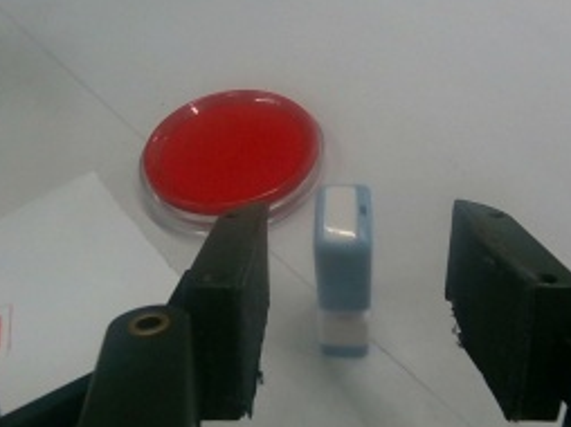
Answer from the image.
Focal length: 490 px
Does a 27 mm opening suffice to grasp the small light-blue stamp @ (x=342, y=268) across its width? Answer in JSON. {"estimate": true}
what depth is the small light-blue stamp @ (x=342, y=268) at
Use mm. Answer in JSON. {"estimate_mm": 125}
